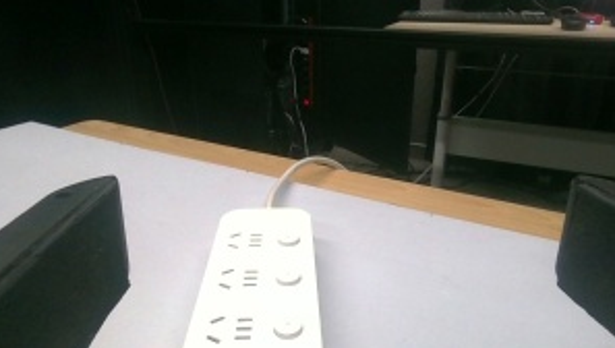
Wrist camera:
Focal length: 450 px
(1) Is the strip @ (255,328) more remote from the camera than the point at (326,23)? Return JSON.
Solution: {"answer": false}
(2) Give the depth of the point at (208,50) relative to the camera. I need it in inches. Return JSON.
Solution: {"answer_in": 64.2}
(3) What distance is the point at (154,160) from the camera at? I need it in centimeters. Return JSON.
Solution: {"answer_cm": 52.1}
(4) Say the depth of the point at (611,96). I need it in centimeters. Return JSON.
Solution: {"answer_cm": 180.7}
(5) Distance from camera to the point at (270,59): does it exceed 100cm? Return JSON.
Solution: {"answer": true}
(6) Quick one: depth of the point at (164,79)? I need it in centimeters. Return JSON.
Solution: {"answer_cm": 161.0}
